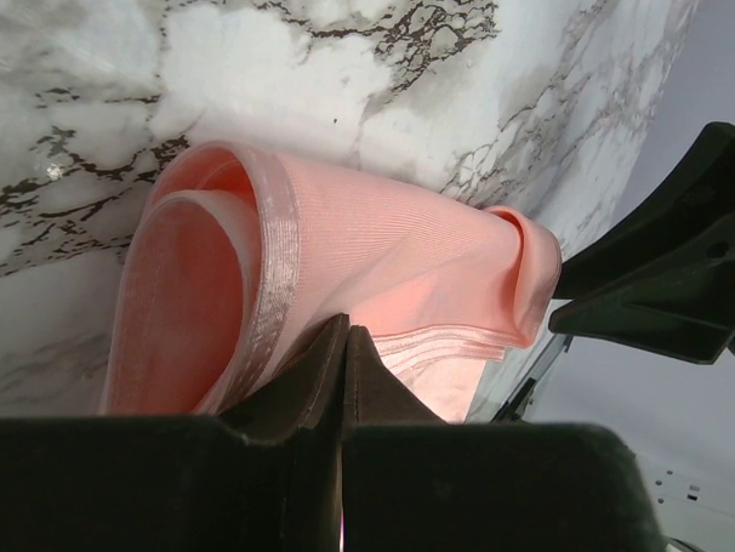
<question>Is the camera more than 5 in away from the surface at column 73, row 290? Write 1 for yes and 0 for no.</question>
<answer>0</answer>
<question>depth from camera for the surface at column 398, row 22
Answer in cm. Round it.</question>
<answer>12 cm.</answer>
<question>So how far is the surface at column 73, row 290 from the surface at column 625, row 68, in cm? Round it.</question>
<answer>Straight line: 40 cm.</answer>
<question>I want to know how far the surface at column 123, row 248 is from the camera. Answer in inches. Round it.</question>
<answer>Around 3 in.</answer>
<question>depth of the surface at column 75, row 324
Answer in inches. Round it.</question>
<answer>It's roughly 3 in from the lens.</answer>
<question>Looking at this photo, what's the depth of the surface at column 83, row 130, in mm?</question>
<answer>The surface at column 83, row 130 sits about 69 mm away.</answer>
